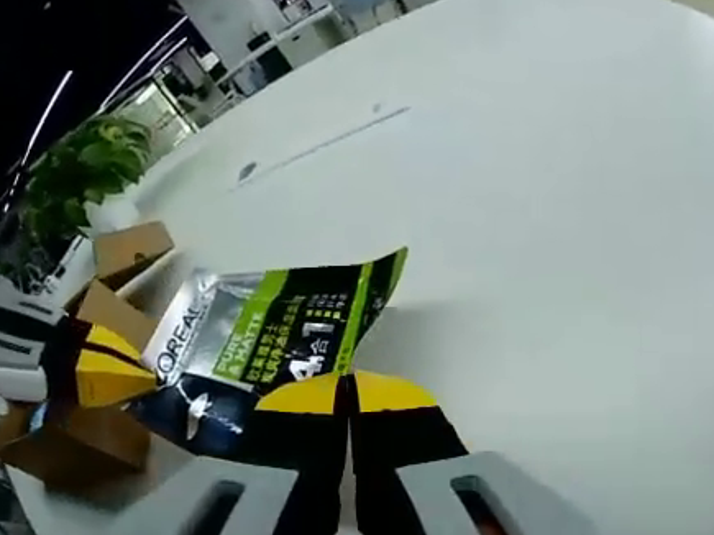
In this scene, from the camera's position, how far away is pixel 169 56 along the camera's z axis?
4.647m

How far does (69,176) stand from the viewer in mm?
507

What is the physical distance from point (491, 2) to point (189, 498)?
751 millimetres

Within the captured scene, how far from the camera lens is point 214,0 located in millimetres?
3745

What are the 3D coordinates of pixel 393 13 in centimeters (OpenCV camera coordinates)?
(29.2, -189.2, 208.6)

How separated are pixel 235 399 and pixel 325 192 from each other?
0.217 m

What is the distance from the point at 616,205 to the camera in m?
0.153

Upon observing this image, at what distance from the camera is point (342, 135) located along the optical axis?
1.252 ft

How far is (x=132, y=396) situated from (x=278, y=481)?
141 millimetres

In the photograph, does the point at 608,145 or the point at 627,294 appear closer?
the point at 627,294

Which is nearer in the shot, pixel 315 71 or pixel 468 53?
pixel 468 53

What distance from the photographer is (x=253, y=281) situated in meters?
0.195

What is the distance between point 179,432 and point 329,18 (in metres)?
3.424

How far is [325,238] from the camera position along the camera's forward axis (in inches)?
10.61

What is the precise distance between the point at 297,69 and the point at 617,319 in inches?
37.07

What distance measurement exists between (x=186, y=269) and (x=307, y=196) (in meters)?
0.174

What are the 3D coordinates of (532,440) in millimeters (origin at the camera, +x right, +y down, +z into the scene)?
(71, 73, 115)

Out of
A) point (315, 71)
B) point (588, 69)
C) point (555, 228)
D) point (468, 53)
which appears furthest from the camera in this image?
point (315, 71)

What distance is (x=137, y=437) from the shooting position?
0.681 feet

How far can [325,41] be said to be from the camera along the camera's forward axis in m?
2.532

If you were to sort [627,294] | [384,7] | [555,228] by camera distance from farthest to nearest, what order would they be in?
1. [384,7]
2. [555,228]
3. [627,294]

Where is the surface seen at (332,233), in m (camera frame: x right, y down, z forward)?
(-0.019, -0.026, 0.271)

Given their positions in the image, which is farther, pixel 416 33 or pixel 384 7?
pixel 384 7
